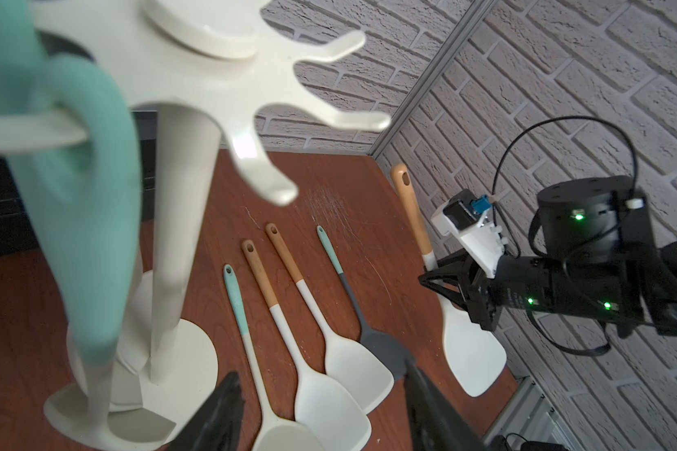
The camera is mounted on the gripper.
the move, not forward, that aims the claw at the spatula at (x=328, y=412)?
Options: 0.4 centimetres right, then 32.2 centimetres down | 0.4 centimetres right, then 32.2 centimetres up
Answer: 0.4 centimetres right, then 32.2 centimetres down
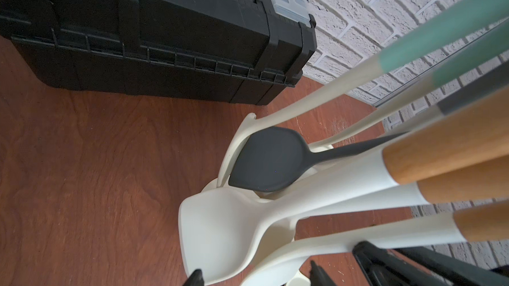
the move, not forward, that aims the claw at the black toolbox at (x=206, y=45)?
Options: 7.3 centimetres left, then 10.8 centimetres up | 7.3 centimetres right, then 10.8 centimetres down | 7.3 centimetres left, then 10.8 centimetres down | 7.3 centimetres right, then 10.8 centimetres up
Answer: 7.3 centimetres left, then 10.8 centimetres up
